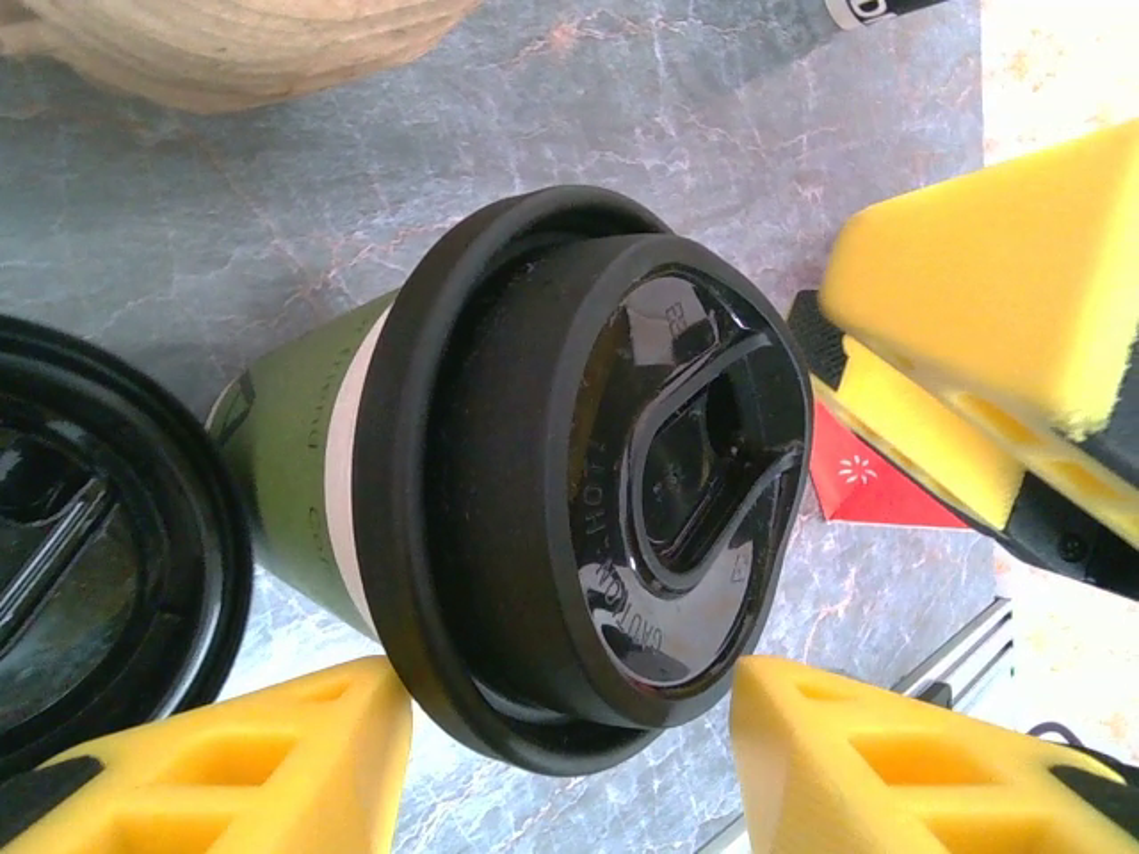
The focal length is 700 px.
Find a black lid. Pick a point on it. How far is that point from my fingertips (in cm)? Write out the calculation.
Where the fingertips would meet: at (569, 687), depth ≈ 9.4 cm
Black lid: at (611, 404), depth ≈ 9.5 cm
Forward = object depth − fingertip depth = 9.5 − 9.4 = 0.1 cm
Right of the fingertips ≈ 0.6 cm
Down from the fingertips ≈ -3.8 cm
Distance = √(forward² + right² + down²) = √(0.1² + 0.6² + (-3.8)²) = 3.8 cm
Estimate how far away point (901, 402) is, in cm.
14.8
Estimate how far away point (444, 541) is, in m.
0.09
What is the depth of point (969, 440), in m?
0.15
